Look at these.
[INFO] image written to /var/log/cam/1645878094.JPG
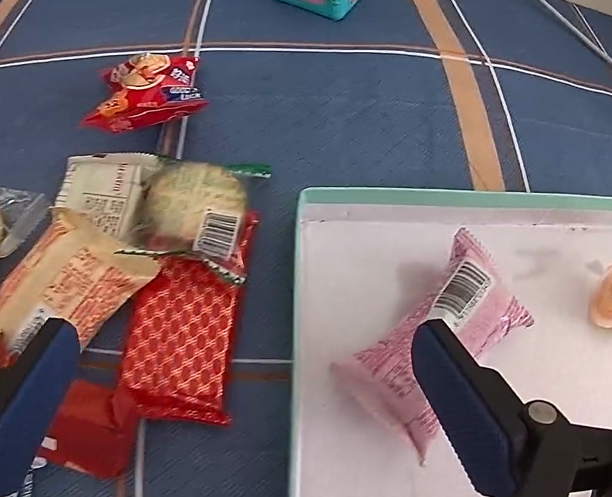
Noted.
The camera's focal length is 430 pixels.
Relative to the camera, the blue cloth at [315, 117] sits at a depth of 0.27m.
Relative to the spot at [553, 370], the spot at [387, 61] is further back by 0.08m.
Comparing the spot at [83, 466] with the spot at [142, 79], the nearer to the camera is the spot at [83, 466].
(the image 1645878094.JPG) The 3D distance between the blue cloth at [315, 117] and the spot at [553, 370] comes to 0.22m.
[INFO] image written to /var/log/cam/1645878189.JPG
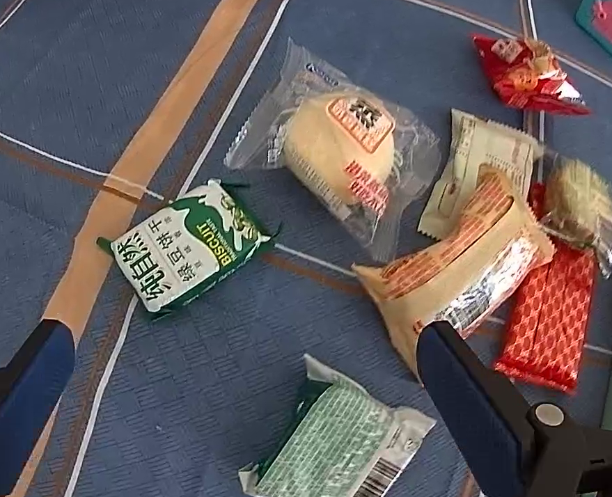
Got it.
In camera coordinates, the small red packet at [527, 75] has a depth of 0.22m.
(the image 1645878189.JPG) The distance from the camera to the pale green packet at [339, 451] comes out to 0.16m.
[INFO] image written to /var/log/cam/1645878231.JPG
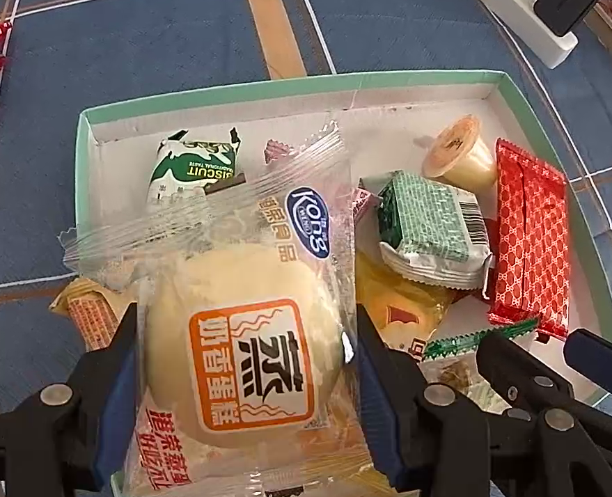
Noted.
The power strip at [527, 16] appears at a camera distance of 0.33m.
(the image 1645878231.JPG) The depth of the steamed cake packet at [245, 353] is 0.09m.
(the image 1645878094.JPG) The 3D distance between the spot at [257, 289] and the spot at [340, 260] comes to 0.05m.
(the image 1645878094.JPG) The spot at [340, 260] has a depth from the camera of 0.23m.
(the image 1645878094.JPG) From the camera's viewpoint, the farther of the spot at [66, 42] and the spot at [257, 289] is the spot at [66, 42].
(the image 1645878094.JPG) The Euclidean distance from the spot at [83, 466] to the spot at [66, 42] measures 0.32m.
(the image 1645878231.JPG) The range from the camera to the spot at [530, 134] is 0.27m.
